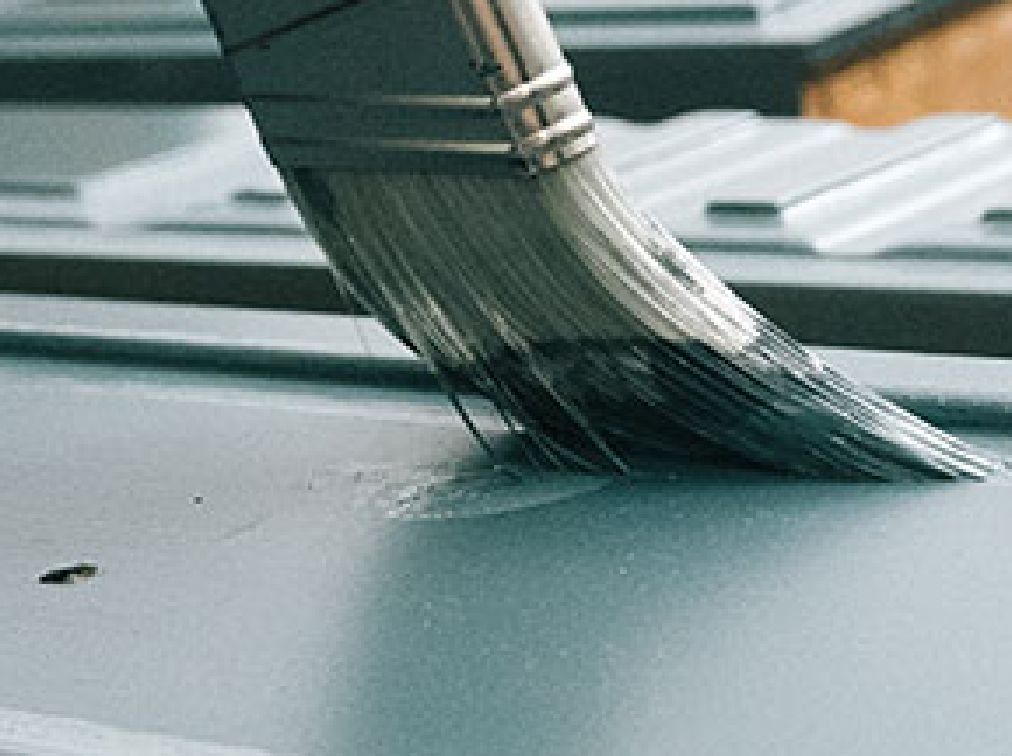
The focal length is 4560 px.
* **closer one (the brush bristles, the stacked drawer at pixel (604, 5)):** The brush bristles
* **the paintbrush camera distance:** 56.3 cm
